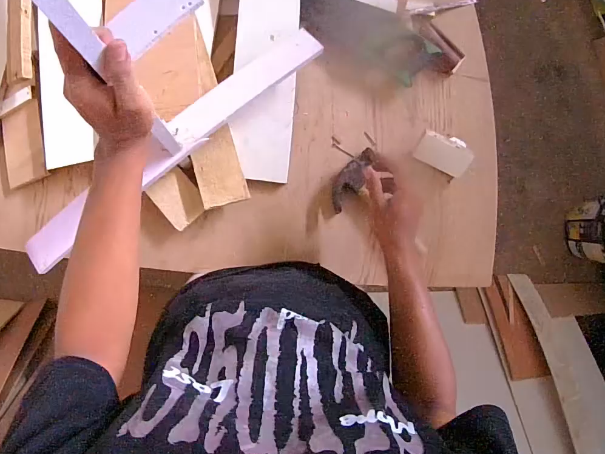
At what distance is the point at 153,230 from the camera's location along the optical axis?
0.64 m

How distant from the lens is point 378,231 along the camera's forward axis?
546mm

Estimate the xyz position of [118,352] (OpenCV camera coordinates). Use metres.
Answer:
(-0.193, 0.141, 0.353)

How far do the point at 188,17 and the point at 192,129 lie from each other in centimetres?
23.6

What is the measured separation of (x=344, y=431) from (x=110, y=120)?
34.0 centimetres

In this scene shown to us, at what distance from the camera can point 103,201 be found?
1.070ft

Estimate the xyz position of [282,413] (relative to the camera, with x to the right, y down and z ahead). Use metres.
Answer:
(-0.010, 0.175, 0.322)

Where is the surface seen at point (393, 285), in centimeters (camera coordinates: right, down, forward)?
(13.3, 8.2, 52.2)

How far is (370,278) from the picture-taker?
0.70m

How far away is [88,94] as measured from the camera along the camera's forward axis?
0.872 ft

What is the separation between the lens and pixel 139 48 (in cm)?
56.3

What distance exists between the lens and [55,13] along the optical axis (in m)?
0.17

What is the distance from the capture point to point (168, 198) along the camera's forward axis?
0.63m

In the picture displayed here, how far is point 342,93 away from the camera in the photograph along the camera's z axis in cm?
68.9
